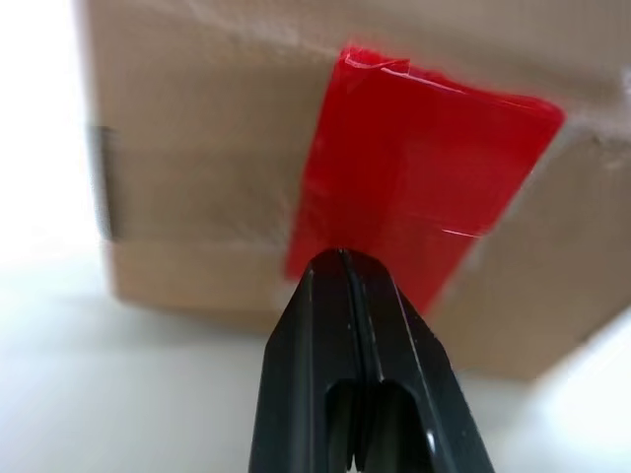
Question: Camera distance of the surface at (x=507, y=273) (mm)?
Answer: Its depth is about 98mm.

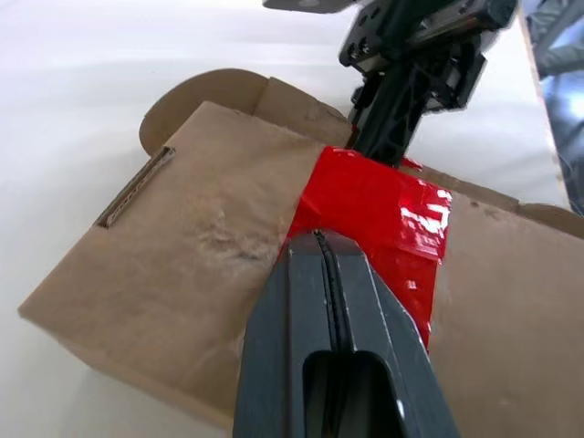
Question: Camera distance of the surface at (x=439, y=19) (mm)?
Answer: Its depth is about 136mm.

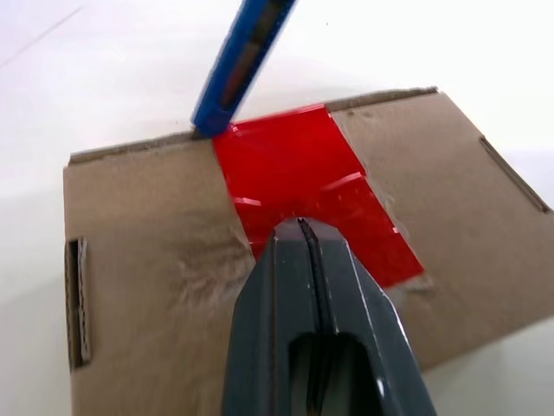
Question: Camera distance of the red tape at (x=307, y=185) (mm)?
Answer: Its depth is about 116mm.

